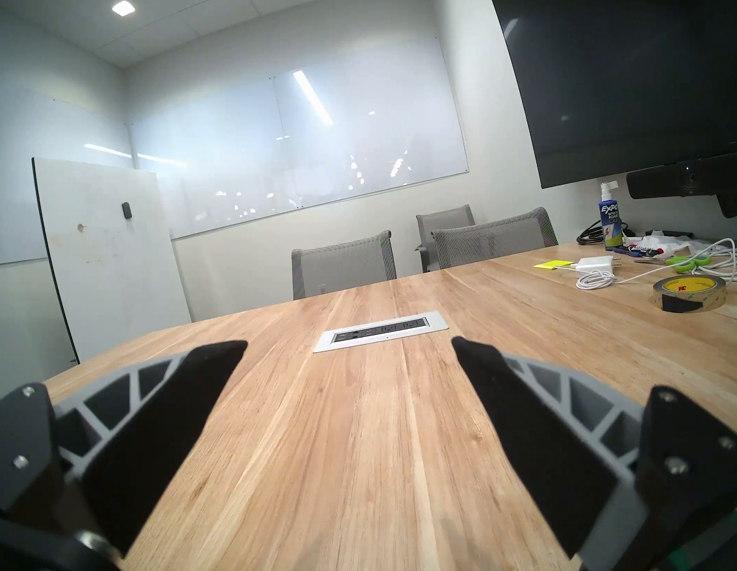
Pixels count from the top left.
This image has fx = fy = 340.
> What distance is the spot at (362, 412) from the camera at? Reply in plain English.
From the lens, the spot at (362, 412) is about 38.4cm away.
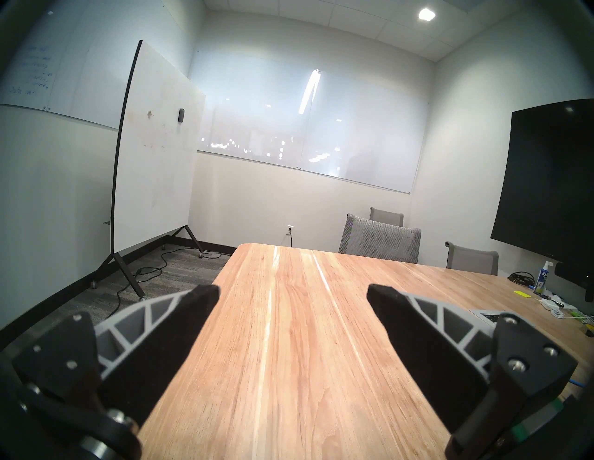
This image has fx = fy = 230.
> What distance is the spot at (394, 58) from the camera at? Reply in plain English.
From the lens, the spot at (394, 58) is about 258.6cm away.
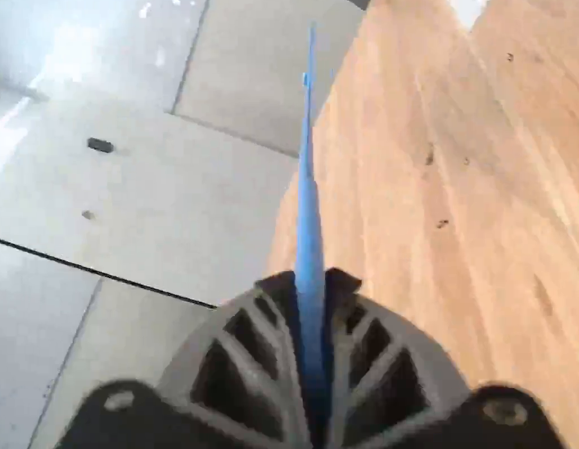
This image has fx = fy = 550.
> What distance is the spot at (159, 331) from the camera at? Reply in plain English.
From the lens, the spot at (159, 331) is about 261.8cm away.
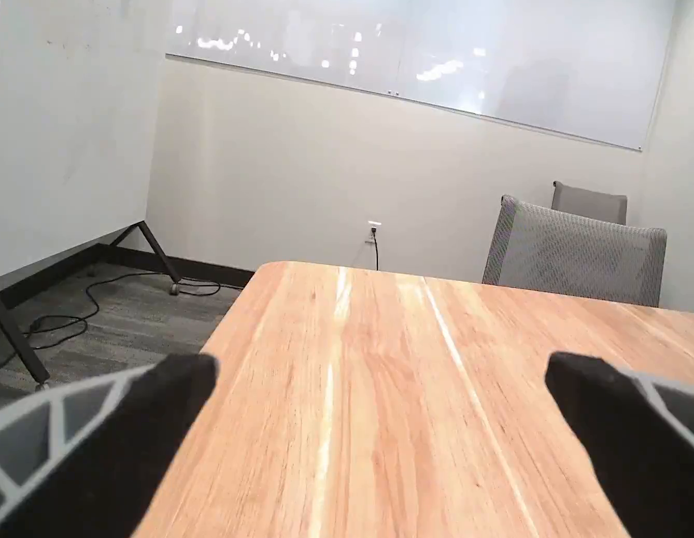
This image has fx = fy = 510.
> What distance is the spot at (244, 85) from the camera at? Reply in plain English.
From the lens, the spot at (244, 85) is about 274.8cm away.
